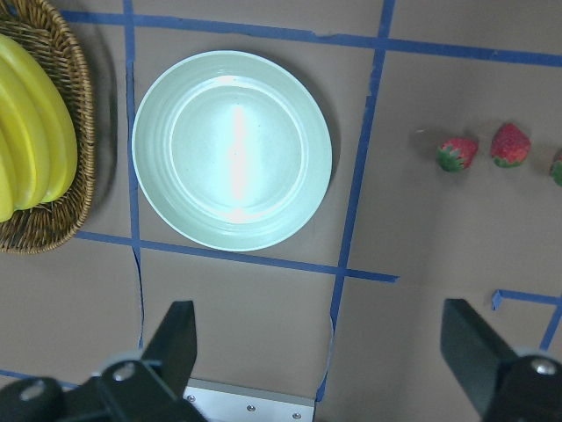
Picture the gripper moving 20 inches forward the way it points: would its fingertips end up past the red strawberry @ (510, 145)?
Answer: yes
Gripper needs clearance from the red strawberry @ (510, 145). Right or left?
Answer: left
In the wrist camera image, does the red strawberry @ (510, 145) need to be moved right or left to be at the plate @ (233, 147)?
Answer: left
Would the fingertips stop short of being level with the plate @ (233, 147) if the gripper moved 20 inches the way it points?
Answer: no
